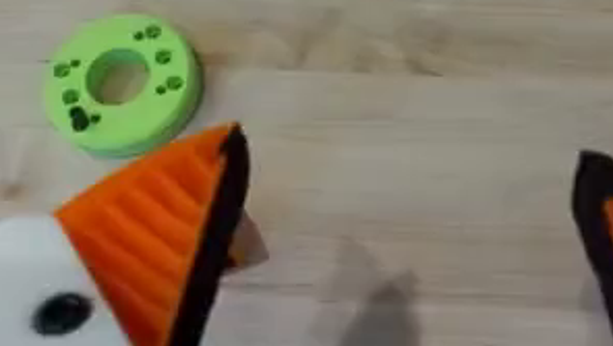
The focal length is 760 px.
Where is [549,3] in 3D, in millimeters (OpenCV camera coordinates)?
(154, -108, 460)

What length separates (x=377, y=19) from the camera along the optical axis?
473 mm

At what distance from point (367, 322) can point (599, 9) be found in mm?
241

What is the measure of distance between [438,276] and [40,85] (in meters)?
0.27

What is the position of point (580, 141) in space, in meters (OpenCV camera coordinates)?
(0.161, -0.018, 0.429)

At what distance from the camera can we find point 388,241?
0.43m

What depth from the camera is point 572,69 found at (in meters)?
0.45

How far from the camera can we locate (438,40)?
18.22 inches

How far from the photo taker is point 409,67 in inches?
18.08

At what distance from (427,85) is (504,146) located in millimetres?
59

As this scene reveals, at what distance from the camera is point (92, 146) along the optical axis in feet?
1.48

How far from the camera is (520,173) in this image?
1.406 feet

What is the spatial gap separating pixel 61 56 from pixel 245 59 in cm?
10.8

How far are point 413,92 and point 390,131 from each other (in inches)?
1.14

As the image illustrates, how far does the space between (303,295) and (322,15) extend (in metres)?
0.18

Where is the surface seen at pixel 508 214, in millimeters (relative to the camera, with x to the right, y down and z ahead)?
(114, 24, 422)

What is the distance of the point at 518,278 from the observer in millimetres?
410

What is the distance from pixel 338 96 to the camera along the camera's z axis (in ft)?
1.51

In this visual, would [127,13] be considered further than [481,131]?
Yes

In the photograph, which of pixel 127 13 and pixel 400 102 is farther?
pixel 127 13
